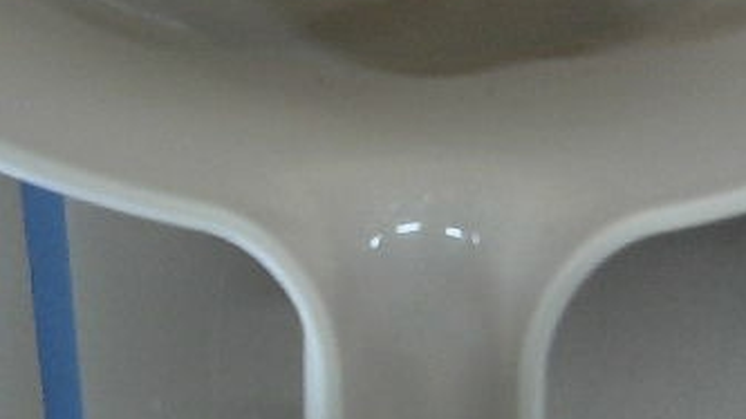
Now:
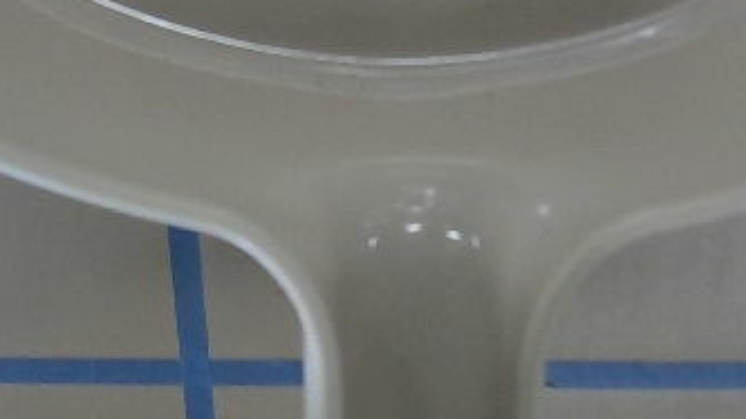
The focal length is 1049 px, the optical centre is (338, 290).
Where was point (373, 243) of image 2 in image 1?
moved
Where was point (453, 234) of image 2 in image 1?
moved
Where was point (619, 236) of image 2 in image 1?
moved
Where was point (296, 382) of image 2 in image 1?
out of view
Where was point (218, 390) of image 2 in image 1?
out of view
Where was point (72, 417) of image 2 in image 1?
out of view
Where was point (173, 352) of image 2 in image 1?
out of view
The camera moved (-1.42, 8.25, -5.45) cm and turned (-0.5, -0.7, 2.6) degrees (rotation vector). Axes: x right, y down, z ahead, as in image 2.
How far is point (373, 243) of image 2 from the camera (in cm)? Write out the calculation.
In image 1: it moved, so can't triangulate
Depth ≈ 14.7 cm
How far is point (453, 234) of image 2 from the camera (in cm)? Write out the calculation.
In image 1: it moved, so can't triangulate
Depth ≈ 14.7 cm
